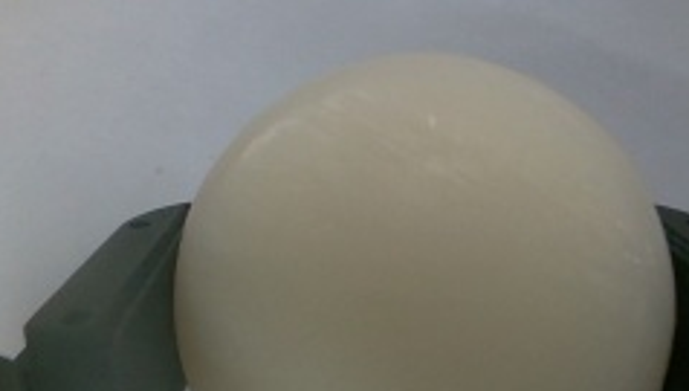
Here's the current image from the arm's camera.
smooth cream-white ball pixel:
(424, 299)
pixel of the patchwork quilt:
Not in frame.
